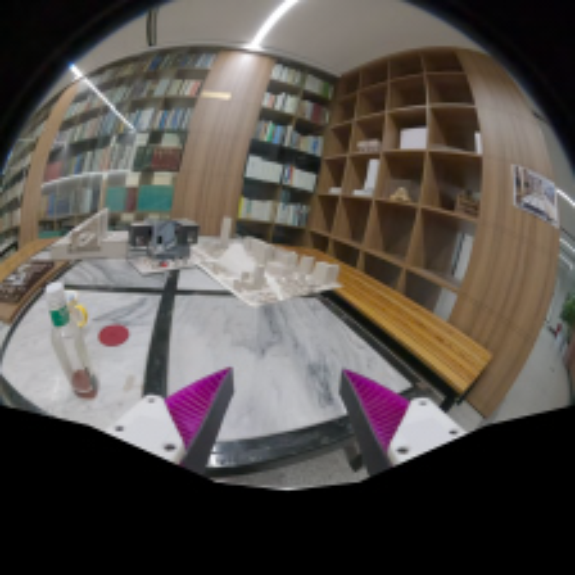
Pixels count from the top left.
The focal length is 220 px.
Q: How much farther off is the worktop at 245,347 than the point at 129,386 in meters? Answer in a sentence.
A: Relative to the point at 129,386, the worktop at 245,347 is further back by 0.21 m.
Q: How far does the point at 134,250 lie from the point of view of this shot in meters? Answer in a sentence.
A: The point at 134,250 appears at a camera distance of 1.04 m.
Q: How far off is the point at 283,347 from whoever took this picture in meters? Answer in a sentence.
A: From where the picture was taken, the point at 283,347 is about 0.56 m away.
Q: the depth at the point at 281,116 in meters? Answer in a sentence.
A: As far as I can tell, the point at 281,116 is 2.25 m from the camera.
